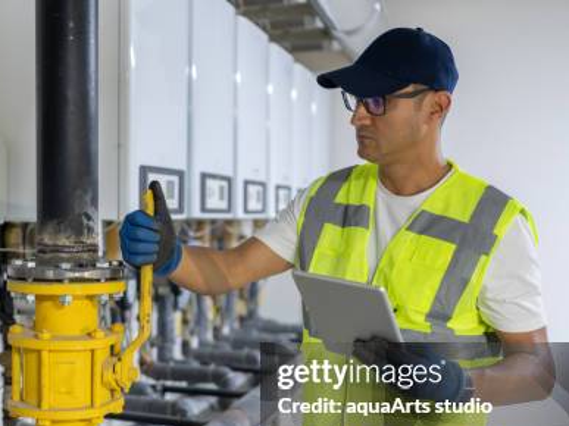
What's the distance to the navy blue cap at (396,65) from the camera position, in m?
It's about 2.386 m away.
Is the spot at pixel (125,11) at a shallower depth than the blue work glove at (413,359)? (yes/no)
No.
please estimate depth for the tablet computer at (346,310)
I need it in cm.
Roughly 227.8 cm from the viewpoint.
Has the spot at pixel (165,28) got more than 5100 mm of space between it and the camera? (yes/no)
No.
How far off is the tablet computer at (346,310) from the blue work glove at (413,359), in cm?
roughly 15.6 cm
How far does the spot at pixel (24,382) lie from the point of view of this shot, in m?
Close to 2.373 m.
